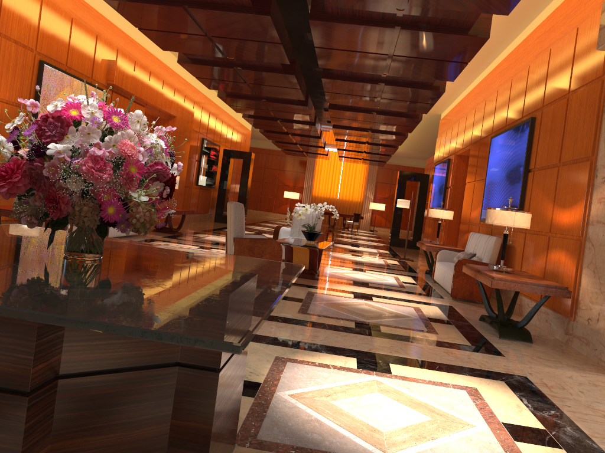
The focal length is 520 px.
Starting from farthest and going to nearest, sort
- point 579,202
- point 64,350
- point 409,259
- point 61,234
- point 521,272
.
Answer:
point 409,259, point 521,272, point 579,202, point 61,234, point 64,350

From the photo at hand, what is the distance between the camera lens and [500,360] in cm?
426

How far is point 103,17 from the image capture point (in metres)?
9.10

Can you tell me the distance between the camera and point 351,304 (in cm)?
589

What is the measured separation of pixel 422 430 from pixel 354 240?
14.8 metres

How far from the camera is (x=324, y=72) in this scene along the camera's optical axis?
926cm

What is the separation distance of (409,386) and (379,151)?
1657 centimetres

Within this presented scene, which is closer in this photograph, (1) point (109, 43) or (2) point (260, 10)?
(2) point (260, 10)

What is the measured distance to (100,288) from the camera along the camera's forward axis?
150cm

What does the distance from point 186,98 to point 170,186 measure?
1242 cm

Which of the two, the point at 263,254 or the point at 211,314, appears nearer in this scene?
the point at 211,314

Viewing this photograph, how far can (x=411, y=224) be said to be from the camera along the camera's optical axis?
28496mm

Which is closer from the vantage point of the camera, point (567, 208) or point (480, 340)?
point (480, 340)

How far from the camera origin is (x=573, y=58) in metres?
5.94

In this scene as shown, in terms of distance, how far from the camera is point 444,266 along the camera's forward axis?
26.7 ft

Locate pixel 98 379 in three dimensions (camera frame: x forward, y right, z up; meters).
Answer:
(1.54, -0.60, -0.51)

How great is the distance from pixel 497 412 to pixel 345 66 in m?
6.27

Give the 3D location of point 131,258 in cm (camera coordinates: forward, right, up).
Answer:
(215, -70, -22)

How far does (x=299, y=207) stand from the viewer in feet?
25.9

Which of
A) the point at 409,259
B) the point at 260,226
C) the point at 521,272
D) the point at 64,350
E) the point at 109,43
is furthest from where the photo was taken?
the point at 260,226

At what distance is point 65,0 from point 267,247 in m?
5.20

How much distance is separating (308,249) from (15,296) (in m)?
6.02

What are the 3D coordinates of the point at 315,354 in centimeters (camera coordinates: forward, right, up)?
(374, 9, -106)
